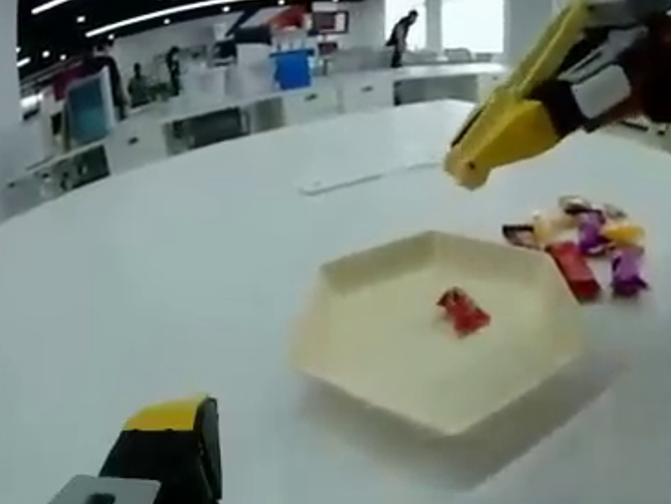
Along the camera's viewing axis, the big white table near (116,286) is 429 mm out.
Along the camera's viewing axis, the cream hexagonal tray near (438,332) is 280 mm out.
Along the camera's viewing axis, the surface at (431,236) is 357 mm out.
Along the camera's viewing axis, the surface at (225,460) is 214 mm out.
Along the camera's viewing axis, the surface at (651,22) is 140 mm out.
Along the camera's viewing axis, the surface at (622,80) is 150 mm out.
The camera is separated from the surface at (241,203) by 602 mm.
